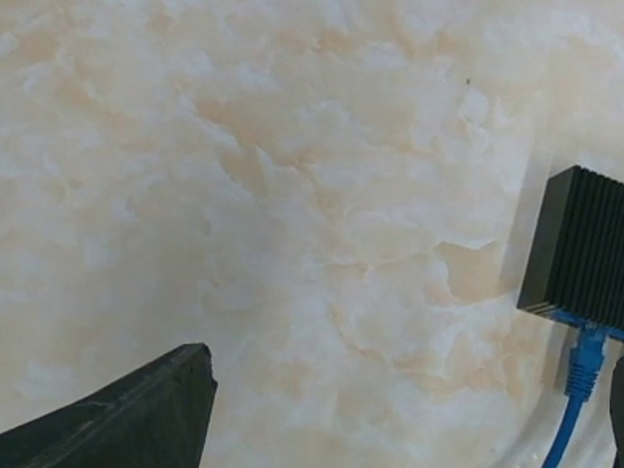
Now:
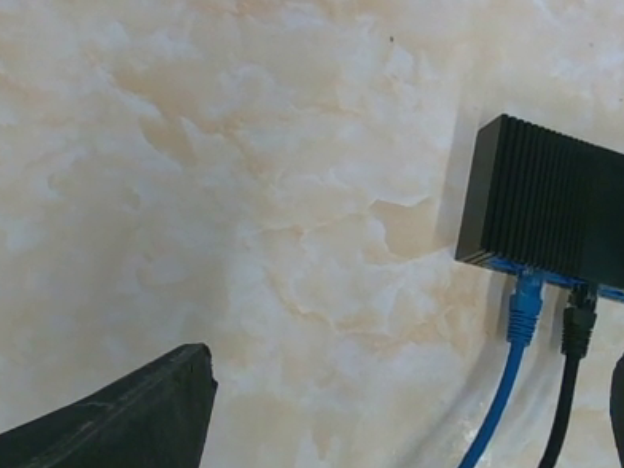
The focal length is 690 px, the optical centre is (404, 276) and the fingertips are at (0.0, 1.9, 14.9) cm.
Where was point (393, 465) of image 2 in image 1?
out of view
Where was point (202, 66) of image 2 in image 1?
[282, 99]
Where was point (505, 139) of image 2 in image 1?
[576, 188]
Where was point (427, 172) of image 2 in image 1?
[495, 216]
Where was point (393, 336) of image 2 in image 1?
[449, 379]
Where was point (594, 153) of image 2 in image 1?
out of view
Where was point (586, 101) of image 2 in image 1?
out of view
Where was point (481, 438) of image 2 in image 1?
out of view
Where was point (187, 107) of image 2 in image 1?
[263, 139]
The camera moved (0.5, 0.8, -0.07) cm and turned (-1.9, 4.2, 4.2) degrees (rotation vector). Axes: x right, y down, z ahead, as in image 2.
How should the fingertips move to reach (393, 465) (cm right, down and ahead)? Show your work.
Same point in image 1: out of view, so can't triangulate
Depth by eye ~ 30.3 cm
Right of the camera = (x - centre x) * depth / focal length = (393 - 404) * 30.3 / 690 = -0.5 cm
Down from the camera = (y - centre y) * depth / focal length = (465 - 276) * 30.3 / 690 = 8.3 cm
From the fingertips = (right, down, depth) - fingertips = (-0.5, 8.3, 30.3) - (0.0, 1.9, 14.9) = (-0.5, 6.4, 15.4) cm
Between the fingers? no
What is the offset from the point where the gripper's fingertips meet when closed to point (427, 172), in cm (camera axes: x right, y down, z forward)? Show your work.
Same point in image 1: (495, 216)
Lens distortion: small
Without the rotation = (495, 216) rotated by (1.9, -4.2, -4.2) degrees = (439, 189)
Shift in y = 189 - 172 = 17 px
Pixels from centre = 189 - 276 = -87 px
Depth = (focal length * move down - pixels from centre * move ahead) / shift = (690 * 0.8 - (-87) * (-0.07)) / 17 = (552 - 6.09) / 17 = 545.91 / 17 = 32.1 cm
Right of the camera = (x - centre x) * depth / focal length = (427 - 404) * 32.1 / 690 = 1.1 cm
Down from the camera = (y - centre y) * depth / focal length = (172 - 276) * 32.1 / 690 = -4.8 cm
From the fingertips = (right, down, depth) - fingertips = (1.1, -4.8, 32.1) - (0.0, 1.9, 14.9) = (1.1, -6.7, 17.2) cm
Between the fingers? no
